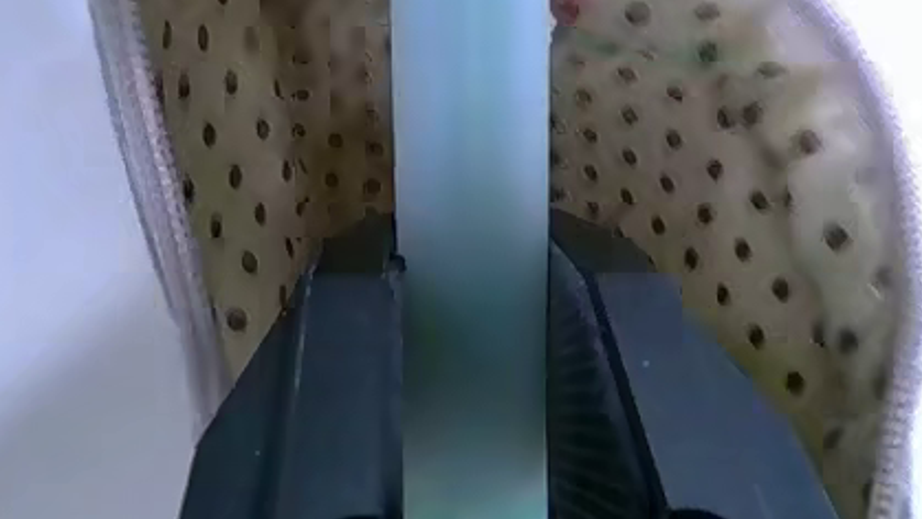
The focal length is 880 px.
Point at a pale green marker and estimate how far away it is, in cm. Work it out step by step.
Pixel: (474, 78)
Opposite edges: (397, 219), (546, 218)
Size in the image = √((546 - 397)² + (219 - 218)²) = 149 px
Real size ≈ 1.5 cm
Depth = focal length · real size / size in the image = 880 · 1.5 / 149 = 8.9 cm
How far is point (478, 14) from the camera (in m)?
0.084
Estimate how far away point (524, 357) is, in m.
0.089
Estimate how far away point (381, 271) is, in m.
0.080
